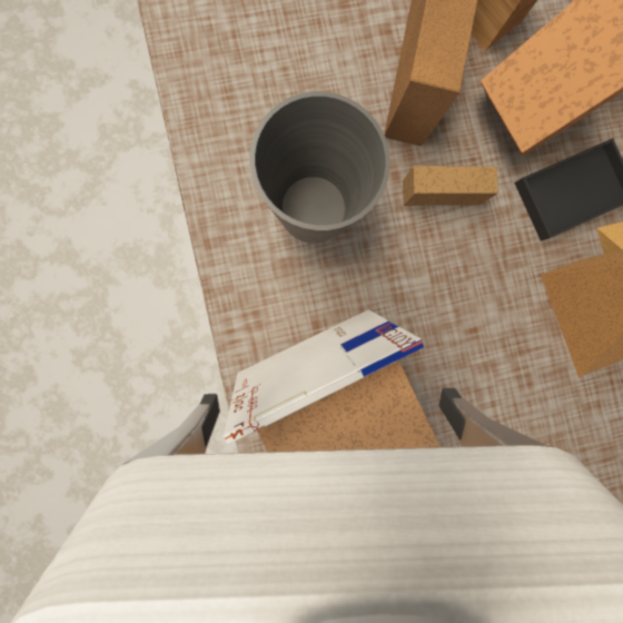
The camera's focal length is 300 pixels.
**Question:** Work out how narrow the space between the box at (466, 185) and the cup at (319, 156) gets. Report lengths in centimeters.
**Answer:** About 4.6 cm.

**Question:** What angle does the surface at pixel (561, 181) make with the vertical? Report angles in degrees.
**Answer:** About 90°.

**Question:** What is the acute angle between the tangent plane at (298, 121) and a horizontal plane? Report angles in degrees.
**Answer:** About 81°.

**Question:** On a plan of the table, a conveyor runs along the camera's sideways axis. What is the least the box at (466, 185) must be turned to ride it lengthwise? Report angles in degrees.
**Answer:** About 1°.

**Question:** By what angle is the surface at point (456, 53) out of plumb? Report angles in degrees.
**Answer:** About 90°.

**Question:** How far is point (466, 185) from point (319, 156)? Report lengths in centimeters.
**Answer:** About 12.3 cm.

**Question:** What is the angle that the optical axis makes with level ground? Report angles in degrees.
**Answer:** About 87°.

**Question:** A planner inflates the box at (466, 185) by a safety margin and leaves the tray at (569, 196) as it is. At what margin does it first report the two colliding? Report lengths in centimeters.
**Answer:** About 3.4 cm.

